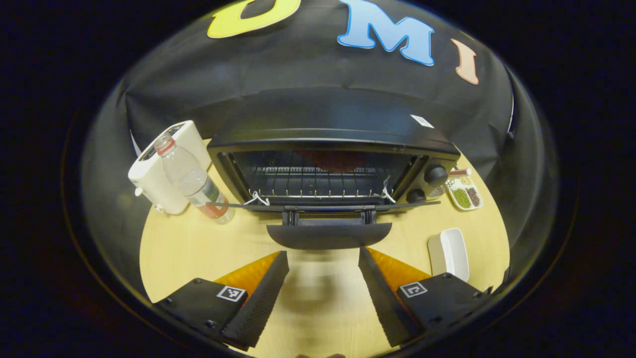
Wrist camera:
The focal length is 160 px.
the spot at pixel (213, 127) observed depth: 20 in
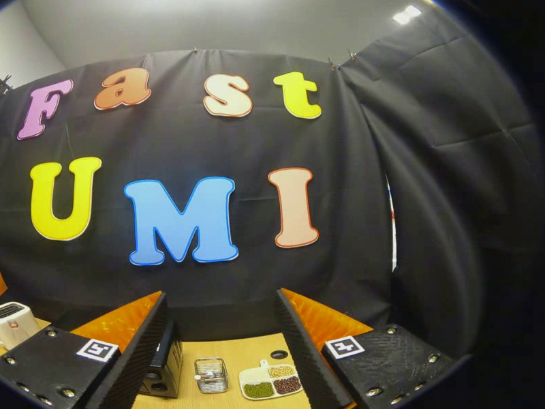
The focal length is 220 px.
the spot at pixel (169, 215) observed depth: 24 in
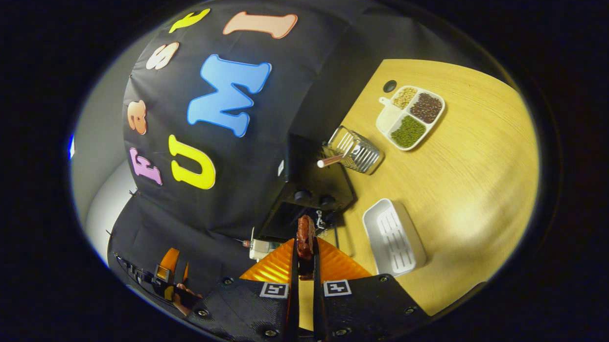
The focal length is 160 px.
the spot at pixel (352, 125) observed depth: 20 in
